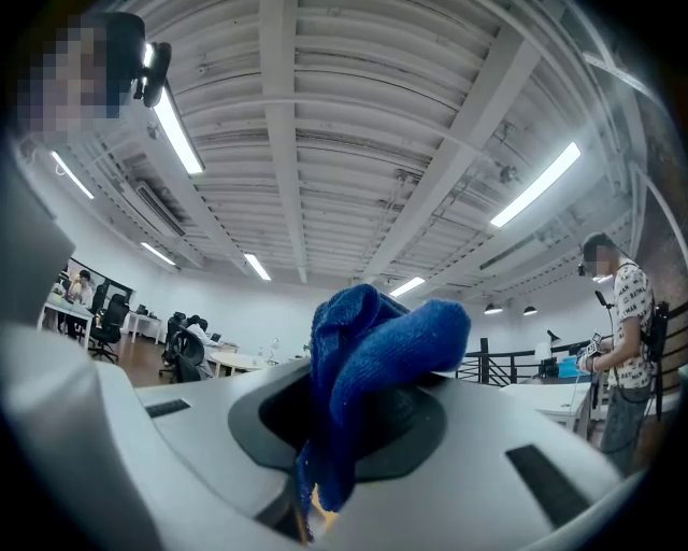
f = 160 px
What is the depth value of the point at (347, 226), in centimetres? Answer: 249.9 cm
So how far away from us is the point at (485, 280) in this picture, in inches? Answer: 133.8 in
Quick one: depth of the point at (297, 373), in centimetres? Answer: 7.5 cm
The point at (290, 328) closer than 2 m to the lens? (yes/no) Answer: No
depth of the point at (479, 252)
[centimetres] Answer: 245.2 cm
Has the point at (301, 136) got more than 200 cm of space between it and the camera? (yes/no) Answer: No
